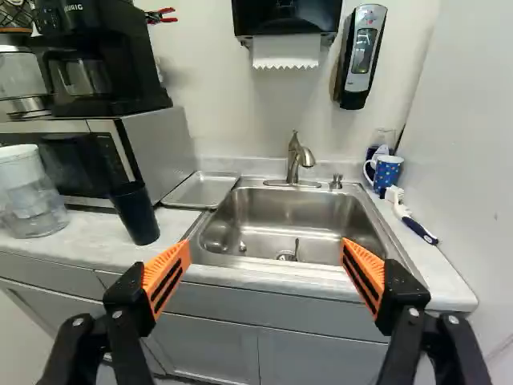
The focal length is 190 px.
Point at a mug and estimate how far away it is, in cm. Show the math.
Pixel: (387, 164)
Edge pixels: (378, 156), (393, 184)
Span in the image = sqrt((393 - 378)**2 + (184 - 156)**2) = 32 px
Real span ~ 12.1 cm
Distance = focal length * real span / span in the image = 190 * 12.1 / 32 = 71.8 cm
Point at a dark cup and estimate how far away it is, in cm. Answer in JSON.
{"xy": [131, 200], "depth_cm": 46.5}
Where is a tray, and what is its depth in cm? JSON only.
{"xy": [203, 190], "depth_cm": 81.6}
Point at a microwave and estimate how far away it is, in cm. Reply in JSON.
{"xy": [91, 156], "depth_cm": 55.6}
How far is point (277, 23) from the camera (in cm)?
50.3
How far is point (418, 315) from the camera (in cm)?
10.3
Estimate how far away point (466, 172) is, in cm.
44.9
